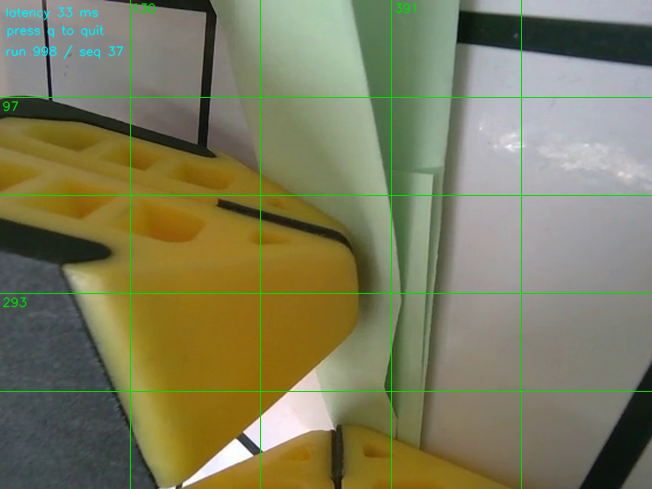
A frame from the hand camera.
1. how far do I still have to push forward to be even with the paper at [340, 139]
0.8 cm
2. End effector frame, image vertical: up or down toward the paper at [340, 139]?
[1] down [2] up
2
